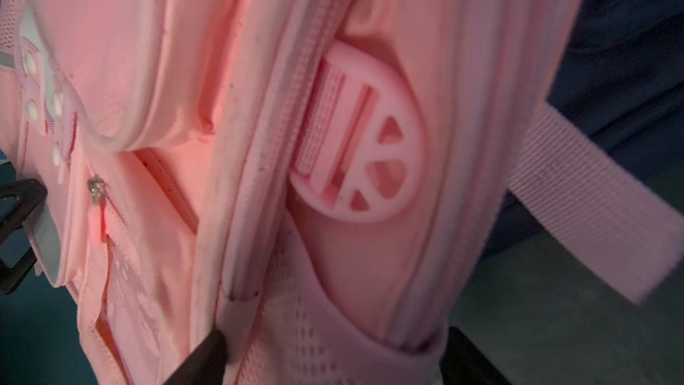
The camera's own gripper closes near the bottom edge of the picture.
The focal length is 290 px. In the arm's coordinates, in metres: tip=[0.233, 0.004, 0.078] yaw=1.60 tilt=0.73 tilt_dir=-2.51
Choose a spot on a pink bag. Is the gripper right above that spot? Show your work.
Pink bag: at (275, 116)
Spot straight below the gripper: (326, 358)
Gap right in the picture ~ 0.000 m
Gap up in the picture ~ 0.066 m
Picture right, in the arm's axes = (cos(yaw), sin(yaw)) = (cos(1.60), sin(1.60)) = (-0.029, 1.000)
Picture up, in the arm's axes = (-sin(yaw), cos(yaw)) = (-1.000, -0.029)
Move = gap right * picture right + gap up * picture up = 0.000 * (-0.029, 1.000) + 0.066 * (-1.000, -0.029) = (-0.066, -0.002) m
New position = tip + move = (0.233, 0.004) + (-0.066, -0.002) = (0.167, 0.002) m
Distance to move = sqrt((-0.066)**2 + (-0.002)**2) = 0.066 m
Lined up (within 0.02 m)? 0.066 >= 0.02, so no
